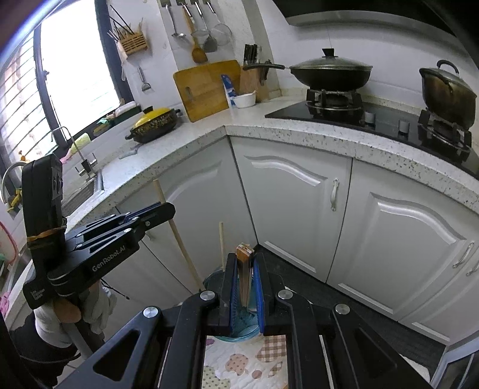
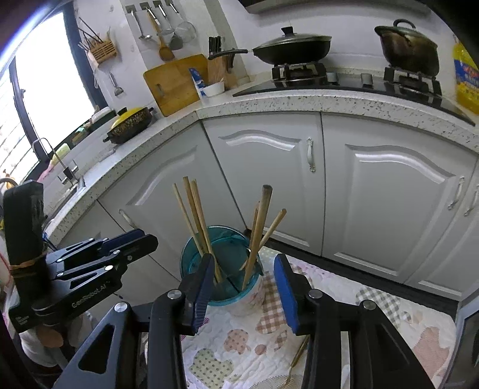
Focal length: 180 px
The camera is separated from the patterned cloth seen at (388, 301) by two hundred twenty-four millimetres.
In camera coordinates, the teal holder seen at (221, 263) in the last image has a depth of three hundred five millimetres.
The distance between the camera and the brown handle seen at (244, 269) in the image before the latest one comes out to one hundred eighteen millimetres.
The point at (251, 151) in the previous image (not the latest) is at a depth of six hundred eighteen millimetres.
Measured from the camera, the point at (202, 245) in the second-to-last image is seven hundred eighty-one millimetres away.
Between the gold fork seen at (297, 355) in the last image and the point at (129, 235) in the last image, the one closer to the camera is the point at (129, 235) in the last image.
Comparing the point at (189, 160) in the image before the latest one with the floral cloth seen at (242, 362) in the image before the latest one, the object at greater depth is the point at (189, 160) in the image before the latest one.
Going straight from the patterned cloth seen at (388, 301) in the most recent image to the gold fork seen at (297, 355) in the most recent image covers one hundred ninety millimetres.
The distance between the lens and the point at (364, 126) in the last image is three hundred eighteen millimetres.
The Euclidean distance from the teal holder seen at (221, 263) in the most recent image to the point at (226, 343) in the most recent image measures one hundred fifty-seven millimetres.
